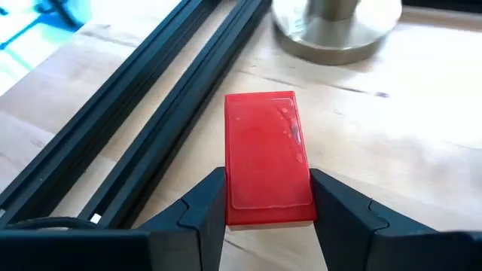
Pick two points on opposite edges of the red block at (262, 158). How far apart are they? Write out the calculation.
Actual size ≈ 3.3 cm
Endpoints: (226, 160), (306, 156)
Size in the image = sqrt((306 - 226)^2 + (160 - 156)^2) = 80 px
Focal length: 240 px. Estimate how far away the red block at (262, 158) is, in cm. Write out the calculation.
Distance = focal length * actual size / size in the image = 240 * 3.3 / 80 = 9.9 cm
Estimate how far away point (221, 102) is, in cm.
18.5
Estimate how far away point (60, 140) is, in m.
0.159
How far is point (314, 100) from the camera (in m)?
0.177
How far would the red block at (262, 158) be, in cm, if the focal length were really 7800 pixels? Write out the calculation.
Distance = focal length * actual size / size in the image = 7800 * 3.3 / 80 = 321.8 cm
